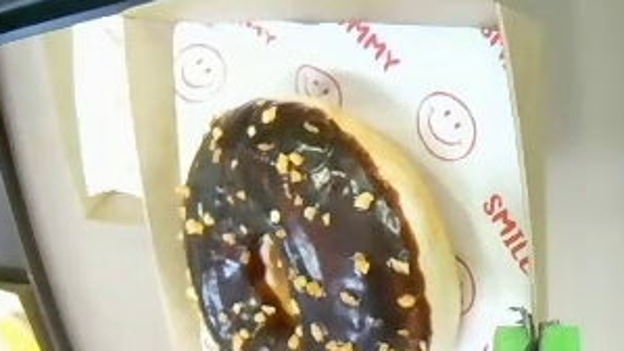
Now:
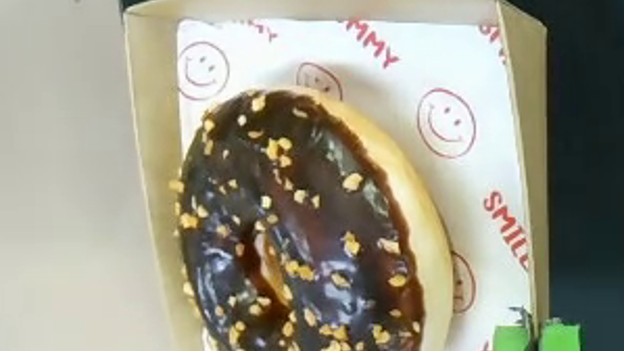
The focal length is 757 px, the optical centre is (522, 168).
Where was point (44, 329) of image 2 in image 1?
hidden
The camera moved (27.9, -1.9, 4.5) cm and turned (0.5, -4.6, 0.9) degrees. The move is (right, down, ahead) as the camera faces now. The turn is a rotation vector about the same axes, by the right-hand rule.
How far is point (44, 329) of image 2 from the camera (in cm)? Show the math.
In image 1: hidden, so can't triangulate
Depth by eye ≈ 41.9 cm
